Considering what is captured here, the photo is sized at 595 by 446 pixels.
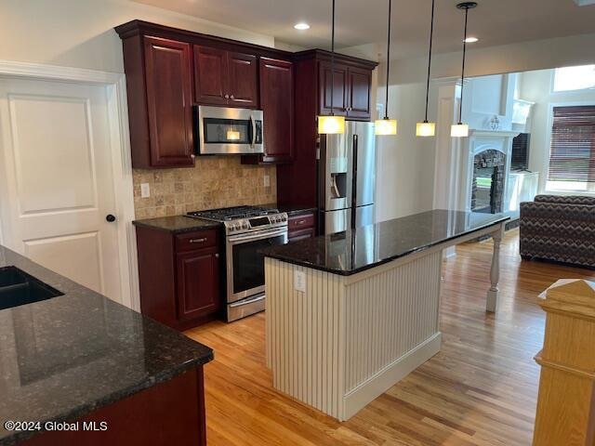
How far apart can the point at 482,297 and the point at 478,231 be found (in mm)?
1549

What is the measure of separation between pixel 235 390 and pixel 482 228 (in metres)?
2.11

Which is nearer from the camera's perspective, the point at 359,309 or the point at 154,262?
the point at 359,309

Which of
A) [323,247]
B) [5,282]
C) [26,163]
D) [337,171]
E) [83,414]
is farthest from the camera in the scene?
[337,171]

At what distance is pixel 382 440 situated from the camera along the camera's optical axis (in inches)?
89.8

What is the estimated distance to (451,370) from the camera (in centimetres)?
302

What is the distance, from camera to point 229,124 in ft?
13.0

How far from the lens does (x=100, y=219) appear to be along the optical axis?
365cm

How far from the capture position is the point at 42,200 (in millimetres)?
3334

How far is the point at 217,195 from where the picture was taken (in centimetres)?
433

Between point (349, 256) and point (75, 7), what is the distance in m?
2.75

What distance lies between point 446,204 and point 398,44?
7.31 feet

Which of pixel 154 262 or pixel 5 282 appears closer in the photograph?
pixel 5 282

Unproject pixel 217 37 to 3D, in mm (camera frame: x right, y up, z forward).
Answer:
(-688, 1586, 3787)

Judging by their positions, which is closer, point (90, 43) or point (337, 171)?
point (90, 43)

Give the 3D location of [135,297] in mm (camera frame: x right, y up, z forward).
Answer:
(-1405, -648, 3834)

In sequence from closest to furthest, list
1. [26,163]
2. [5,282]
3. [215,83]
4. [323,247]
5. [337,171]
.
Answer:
1. [5,282]
2. [323,247]
3. [26,163]
4. [215,83]
5. [337,171]

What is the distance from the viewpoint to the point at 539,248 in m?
5.79

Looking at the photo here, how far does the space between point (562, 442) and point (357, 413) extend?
4.72ft

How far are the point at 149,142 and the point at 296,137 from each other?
1638 mm

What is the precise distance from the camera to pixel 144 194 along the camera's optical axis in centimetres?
379

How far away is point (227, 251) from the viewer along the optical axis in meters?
3.70

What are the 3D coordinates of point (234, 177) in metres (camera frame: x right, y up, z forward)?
(-0.63, 0.46, 4.46)
